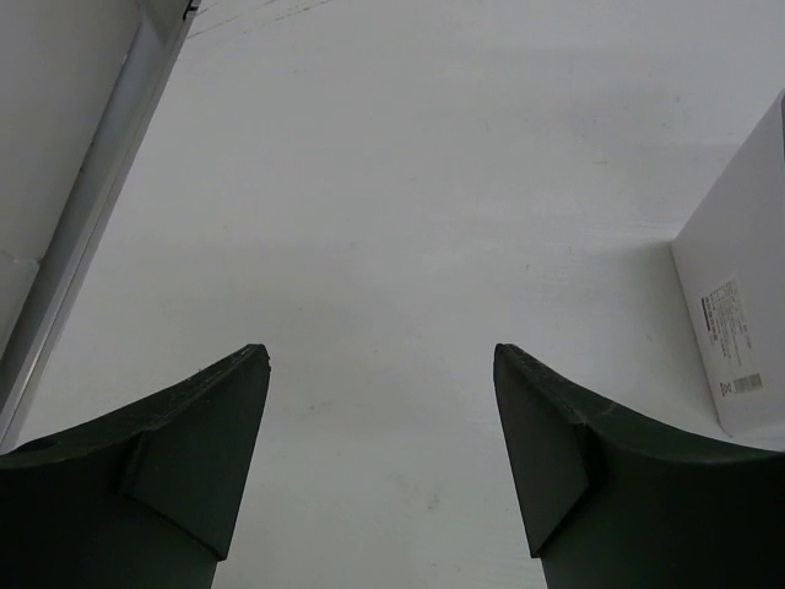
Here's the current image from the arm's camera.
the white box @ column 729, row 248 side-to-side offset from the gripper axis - right by 0.197 meters
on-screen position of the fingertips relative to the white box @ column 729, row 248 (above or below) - below
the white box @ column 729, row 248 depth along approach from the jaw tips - 0.112 meters
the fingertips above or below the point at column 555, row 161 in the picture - below
